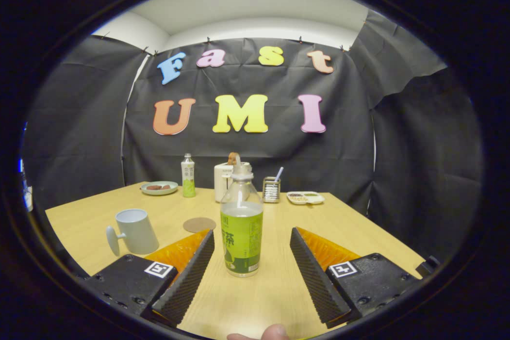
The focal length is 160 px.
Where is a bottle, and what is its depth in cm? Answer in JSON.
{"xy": [240, 203], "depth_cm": 18.9}
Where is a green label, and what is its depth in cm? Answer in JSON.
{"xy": [242, 227], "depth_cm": 18.3}
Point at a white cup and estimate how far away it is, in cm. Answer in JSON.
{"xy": [140, 224], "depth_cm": 21.9}
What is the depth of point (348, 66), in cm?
75.5
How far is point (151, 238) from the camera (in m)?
0.235
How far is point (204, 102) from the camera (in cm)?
90.2
